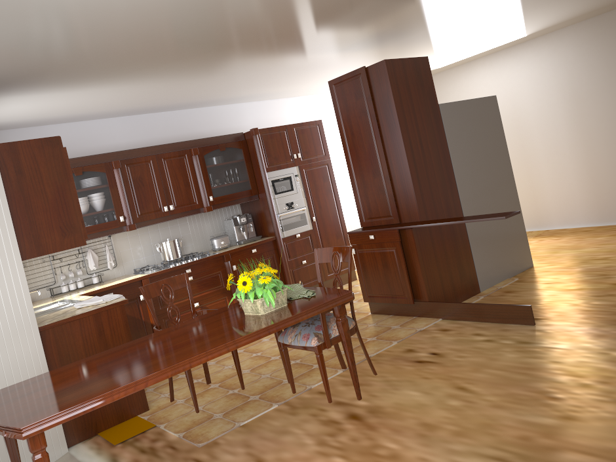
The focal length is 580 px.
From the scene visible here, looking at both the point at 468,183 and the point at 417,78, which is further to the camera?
the point at 468,183

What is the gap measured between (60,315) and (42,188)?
0.91 metres

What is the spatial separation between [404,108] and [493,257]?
169cm

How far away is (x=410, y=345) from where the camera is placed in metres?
4.32

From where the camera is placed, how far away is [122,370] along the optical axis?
8.11 ft

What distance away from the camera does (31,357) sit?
372 centimetres

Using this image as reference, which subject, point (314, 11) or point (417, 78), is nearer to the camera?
point (314, 11)

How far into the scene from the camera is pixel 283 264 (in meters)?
6.48

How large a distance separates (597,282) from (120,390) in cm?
399

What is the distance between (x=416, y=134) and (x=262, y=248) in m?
2.30

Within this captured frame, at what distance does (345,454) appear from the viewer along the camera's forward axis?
2941mm

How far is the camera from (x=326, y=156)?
7.03 meters

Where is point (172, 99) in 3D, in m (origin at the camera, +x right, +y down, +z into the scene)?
(-1.37, -1.33, 5.82)

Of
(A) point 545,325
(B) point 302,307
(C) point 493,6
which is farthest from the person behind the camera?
(C) point 493,6

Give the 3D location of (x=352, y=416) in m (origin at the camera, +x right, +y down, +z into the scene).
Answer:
(0.26, 1.05, 3.36)

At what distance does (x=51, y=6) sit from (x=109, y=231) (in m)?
3.07

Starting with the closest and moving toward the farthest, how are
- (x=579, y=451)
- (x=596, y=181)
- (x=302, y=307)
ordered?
(x=579, y=451) → (x=302, y=307) → (x=596, y=181)

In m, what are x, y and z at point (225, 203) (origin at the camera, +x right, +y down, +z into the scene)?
(-0.89, -0.30, 6.31)

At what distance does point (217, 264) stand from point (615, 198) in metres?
4.74

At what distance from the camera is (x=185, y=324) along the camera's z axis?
3125 millimetres

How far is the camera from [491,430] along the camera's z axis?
2823mm

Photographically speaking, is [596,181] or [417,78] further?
[596,181]

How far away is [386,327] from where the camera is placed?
16.0ft
